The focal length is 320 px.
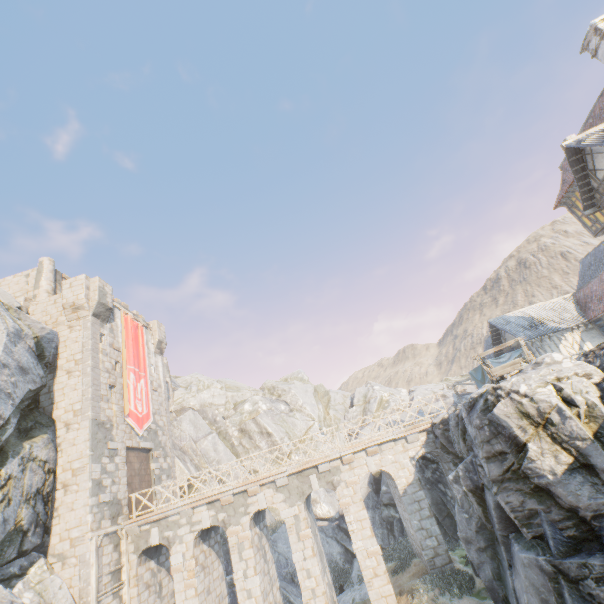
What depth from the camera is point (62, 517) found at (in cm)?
1483

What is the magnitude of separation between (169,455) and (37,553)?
9.87 m

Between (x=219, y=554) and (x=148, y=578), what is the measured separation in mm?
3846

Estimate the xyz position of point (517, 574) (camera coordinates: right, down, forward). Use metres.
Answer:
(6.72, 8.54, 9.93)

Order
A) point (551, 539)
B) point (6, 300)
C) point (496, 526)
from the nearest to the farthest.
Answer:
point (551, 539)
point (496, 526)
point (6, 300)

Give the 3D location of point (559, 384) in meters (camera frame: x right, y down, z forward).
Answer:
(7.17, 2.34, 9.02)

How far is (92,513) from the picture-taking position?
14.9m

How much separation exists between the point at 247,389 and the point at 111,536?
26199mm

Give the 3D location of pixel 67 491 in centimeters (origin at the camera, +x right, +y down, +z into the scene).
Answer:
(-1161, 941, 1533)

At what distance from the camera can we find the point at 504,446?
33.2 ft

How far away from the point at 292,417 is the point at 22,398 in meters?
25.9

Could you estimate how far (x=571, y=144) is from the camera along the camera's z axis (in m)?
16.1

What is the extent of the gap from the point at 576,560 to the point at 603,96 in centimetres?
2261

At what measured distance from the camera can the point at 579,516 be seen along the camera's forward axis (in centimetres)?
834

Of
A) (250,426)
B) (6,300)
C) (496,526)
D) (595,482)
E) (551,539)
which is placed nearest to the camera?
(595,482)

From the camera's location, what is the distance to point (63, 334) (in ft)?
63.7

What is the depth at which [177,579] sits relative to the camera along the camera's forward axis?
15.3m

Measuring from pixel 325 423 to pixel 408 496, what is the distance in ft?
72.1

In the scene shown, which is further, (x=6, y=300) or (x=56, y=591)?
(x=6, y=300)

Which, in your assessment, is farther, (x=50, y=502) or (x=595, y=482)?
(x=50, y=502)

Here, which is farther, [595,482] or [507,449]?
[507,449]

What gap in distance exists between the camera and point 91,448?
16.2 metres

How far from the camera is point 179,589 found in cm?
1512
